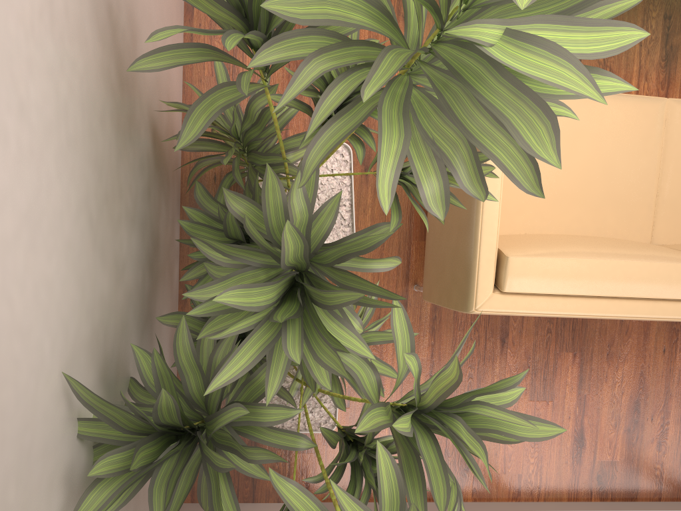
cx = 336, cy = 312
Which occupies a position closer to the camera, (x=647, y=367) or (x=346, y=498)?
(x=346, y=498)

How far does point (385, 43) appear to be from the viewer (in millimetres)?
2592

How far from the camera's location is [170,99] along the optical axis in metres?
2.25

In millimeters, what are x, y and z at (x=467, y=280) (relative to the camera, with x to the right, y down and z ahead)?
(442, -108, 1981)

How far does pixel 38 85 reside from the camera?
0.99 meters

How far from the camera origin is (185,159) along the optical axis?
2.55m

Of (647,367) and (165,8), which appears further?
(647,367)

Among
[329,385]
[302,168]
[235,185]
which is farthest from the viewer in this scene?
[235,185]

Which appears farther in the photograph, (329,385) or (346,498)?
(329,385)

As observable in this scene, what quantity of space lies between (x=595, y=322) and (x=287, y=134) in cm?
171

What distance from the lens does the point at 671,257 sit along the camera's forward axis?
1985 mm

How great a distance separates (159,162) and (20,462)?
134cm

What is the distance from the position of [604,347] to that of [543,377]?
0.33m

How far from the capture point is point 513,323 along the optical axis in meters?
2.80

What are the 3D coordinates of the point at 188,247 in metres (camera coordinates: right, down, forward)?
(-0.65, -0.29, 2.59)

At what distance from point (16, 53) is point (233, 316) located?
2.25 ft

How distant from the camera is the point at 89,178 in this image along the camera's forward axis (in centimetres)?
129

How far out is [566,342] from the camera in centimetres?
284

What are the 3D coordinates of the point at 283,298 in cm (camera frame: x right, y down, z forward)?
(-12, -3, 134)

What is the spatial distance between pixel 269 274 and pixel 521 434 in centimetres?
73

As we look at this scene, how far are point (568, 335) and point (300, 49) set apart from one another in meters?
2.20

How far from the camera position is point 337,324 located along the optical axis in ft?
4.56

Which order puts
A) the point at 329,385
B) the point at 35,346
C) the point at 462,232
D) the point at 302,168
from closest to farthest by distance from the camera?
the point at 35,346 < the point at 302,168 < the point at 329,385 < the point at 462,232
